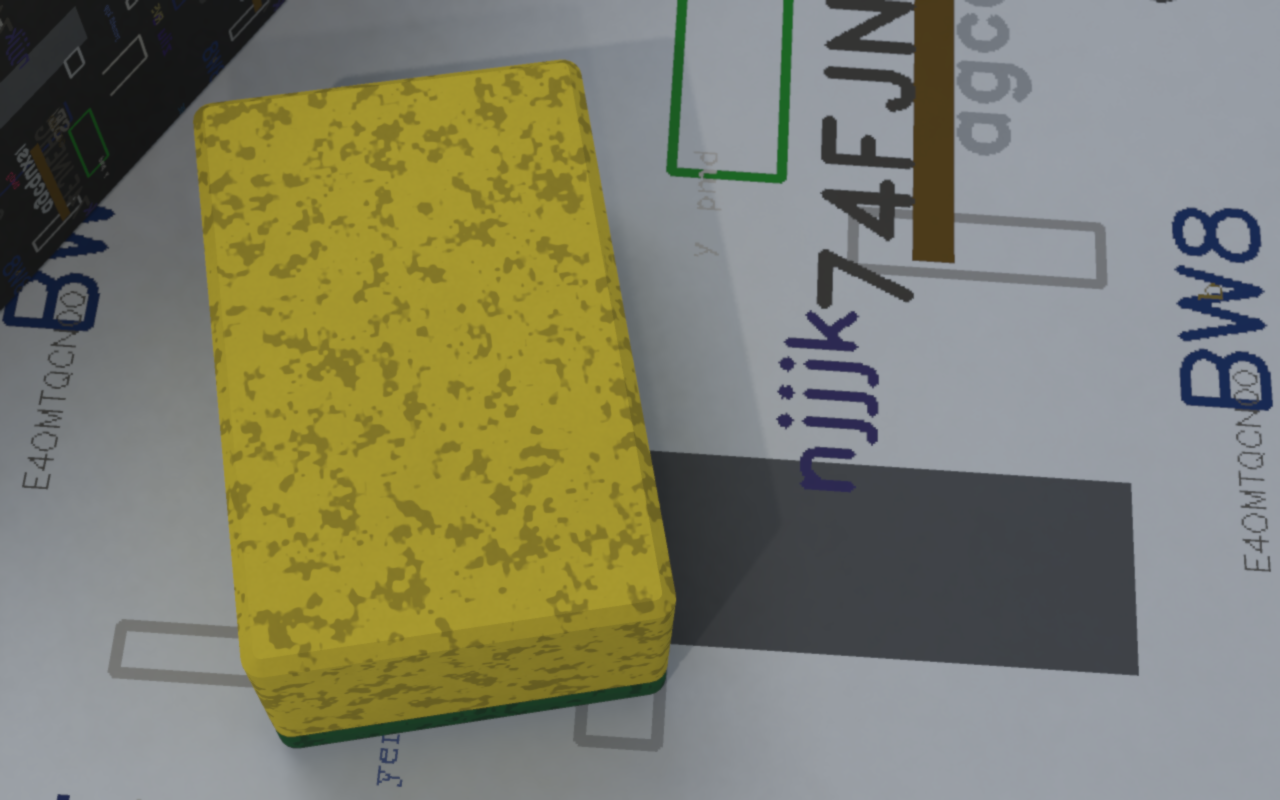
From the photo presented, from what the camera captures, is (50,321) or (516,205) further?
(50,321)

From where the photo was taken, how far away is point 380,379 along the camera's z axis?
0.295m

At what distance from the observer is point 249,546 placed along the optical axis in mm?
284

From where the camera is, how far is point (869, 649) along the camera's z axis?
322 mm

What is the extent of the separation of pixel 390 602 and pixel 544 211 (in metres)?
0.065

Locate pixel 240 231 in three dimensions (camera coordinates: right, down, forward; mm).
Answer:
(-60, -25, 304)

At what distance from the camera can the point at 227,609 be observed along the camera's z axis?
32.2 cm

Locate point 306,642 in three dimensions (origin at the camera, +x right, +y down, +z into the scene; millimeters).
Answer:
(-45, 33, 278)

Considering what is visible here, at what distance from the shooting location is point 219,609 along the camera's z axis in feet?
1.057

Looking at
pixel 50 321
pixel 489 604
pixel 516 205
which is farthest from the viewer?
pixel 50 321

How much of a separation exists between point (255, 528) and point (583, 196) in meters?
0.070

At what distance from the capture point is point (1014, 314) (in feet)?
1.140

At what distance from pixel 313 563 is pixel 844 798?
3.57 inches

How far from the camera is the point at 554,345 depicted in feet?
0.976

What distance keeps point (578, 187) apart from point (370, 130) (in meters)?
0.033

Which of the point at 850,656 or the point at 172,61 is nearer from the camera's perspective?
the point at 850,656

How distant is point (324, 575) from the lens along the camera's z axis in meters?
0.282
